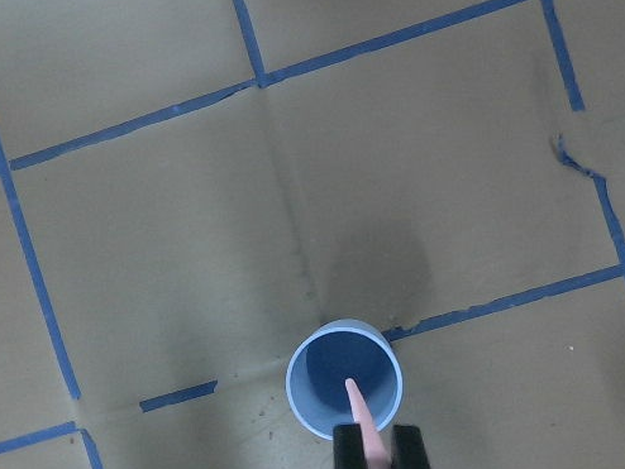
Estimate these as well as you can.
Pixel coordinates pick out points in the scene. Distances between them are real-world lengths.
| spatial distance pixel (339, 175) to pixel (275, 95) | 8.7 cm |
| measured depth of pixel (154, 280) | 51.8 cm |
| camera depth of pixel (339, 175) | 49.5 cm |
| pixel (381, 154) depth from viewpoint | 49.0 cm |
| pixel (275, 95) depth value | 50.0 cm |
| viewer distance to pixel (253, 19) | 50.2 cm |
